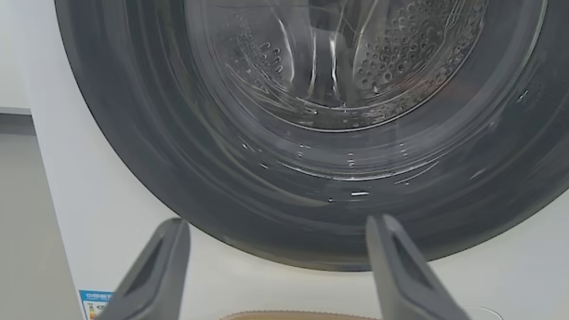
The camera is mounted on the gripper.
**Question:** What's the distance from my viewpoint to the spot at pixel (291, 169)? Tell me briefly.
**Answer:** Close to 401 mm.

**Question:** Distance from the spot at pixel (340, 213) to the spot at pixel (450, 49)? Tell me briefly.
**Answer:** About 171 mm apart.

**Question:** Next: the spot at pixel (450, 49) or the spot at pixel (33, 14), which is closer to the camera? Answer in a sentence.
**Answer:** The spot at pixel (33, 14) is in front.

